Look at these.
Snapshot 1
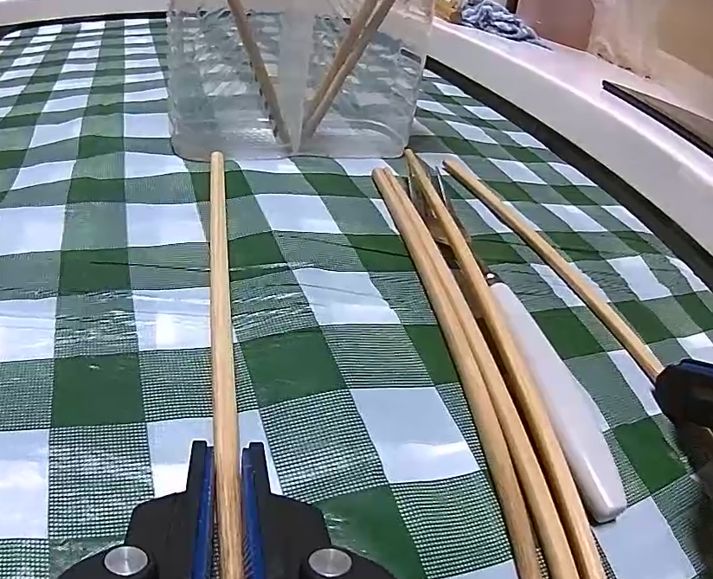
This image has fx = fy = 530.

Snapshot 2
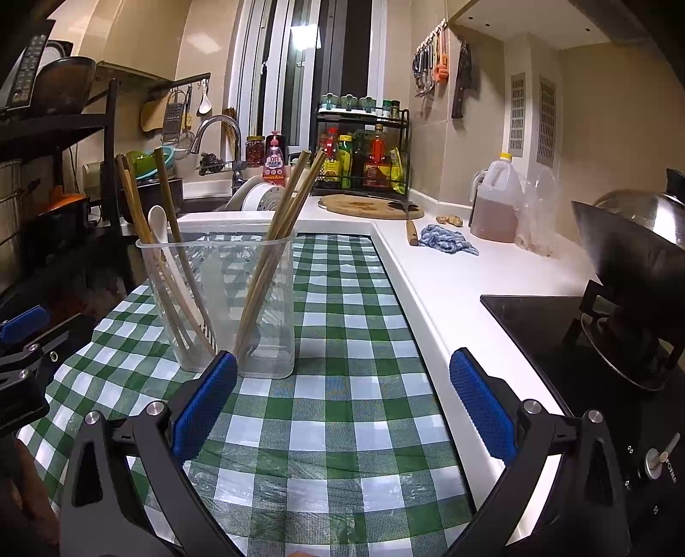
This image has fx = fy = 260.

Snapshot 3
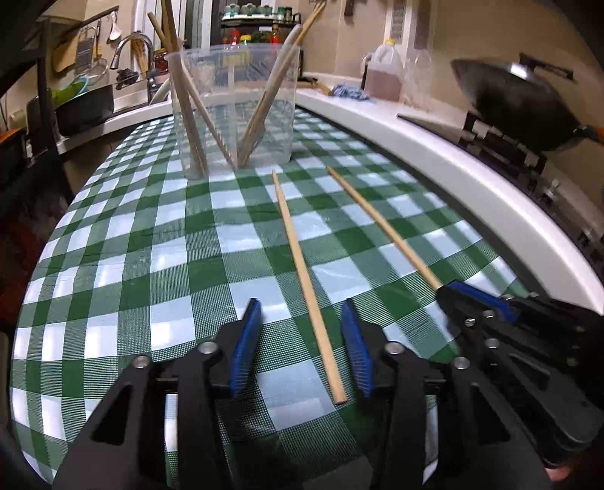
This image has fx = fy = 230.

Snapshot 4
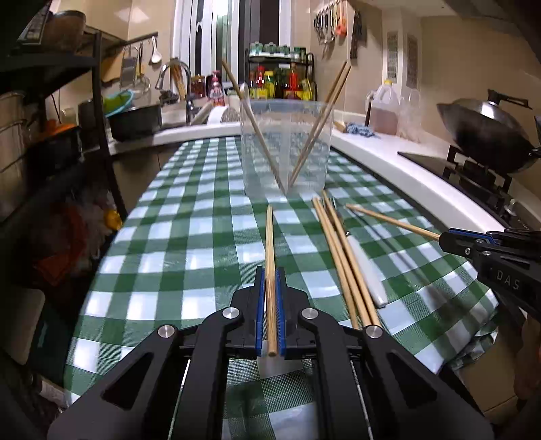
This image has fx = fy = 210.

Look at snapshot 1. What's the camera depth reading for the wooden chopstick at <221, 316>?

166 mm

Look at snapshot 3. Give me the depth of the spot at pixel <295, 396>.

96 mm

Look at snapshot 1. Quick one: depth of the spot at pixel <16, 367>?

133 mm

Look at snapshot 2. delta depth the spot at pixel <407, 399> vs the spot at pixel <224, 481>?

97 mm

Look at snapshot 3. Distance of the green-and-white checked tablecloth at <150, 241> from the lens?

166 mm

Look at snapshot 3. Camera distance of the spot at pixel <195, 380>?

60 mm

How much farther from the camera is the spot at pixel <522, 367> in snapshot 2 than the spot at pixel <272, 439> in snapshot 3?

129 mm

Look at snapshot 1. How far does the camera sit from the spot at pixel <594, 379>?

185 mm

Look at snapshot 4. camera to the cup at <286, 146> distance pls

303 mm

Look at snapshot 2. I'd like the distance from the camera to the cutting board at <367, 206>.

787 mm

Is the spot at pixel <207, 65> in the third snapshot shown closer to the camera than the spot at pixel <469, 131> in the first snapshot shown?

Yes

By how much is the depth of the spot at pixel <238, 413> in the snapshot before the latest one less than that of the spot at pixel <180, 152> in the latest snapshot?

503 mm

